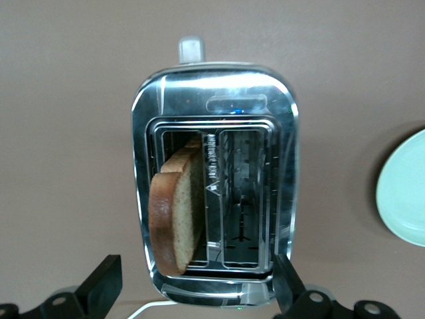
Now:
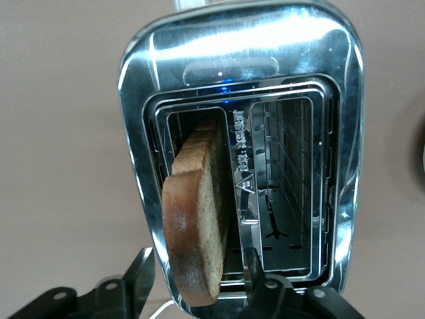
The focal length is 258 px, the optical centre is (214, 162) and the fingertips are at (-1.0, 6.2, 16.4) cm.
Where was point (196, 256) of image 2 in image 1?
[168, 230]
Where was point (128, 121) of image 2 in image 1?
[135, 133]
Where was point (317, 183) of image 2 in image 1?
[265, 192]
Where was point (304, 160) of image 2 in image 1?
[260, 176]
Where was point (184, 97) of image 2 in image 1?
[176, 121]
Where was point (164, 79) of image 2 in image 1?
[163, 108]
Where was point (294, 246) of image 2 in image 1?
[252, 247]
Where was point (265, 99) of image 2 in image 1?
[230, 128]
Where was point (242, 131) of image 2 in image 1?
[213, 149]
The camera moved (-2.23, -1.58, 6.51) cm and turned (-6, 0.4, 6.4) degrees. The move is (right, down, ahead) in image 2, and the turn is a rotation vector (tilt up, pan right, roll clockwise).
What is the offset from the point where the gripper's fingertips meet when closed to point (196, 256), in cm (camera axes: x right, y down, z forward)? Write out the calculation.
In image 1: (168, 230)
Lens distortion: small
Corrected for the turn = (168, 230) rotated by (6, -0.4, -6.4) degrees = (173, 207)
Shift in y = 207 - 256 = -49 px
Pixels from centre = 207 - 162 = 45 px
Depth = (focal length * move down - pixels from centre * move ahead) / shift = (258 * (-1.58) - 45 * 6.51) / (-49) = (-407.64 - 292.95) / (-49) = -700.59 / (-49) = 14.3 cm
Right of the camera = (x - centre x) * depth / focal length = (196 - 214) * 14.3 / 258 = -1.0 cm
Down from the camera = (y - centre y) * depth / focal length = (256 - 162) * 14.3 / 258 = 5.2 cm
From the fingertips = (right, down, depth) - fingertips = (-1.0, 5.2, 14.3) - (-1.0, 6.2, 16.4) = (0.0, -1.0, -2.1) cm
Between the fingers? maybe
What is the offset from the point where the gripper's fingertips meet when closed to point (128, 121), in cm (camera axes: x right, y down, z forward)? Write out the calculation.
In image 1: (135, 133)
Lens distortion: small
Corrected for the turn = (135, 133) rotated by (6, -0.4, -6.4) degrees = (127, 115)
Shift in y = 115 - 121 = -6 px, too small to triangulate
Depth by eye: about 16.2 cm
Right of the camera = (x - centre x) * depth / focal length = (128 - 214) * 16.2 / 258 = -5.4 cm
Down from the camera = (y - centre y) * depth / focal length = (121 - 162) * 16.2 / 258 = -2.6 cm
From the fingertips = (right, down, depth) - fingertips = (-5.4, -2.6, 16.2) - (-1.0, 6.2, 16.4) = (-4.4, -8.8, -0.2) cm
Between the fingers? no
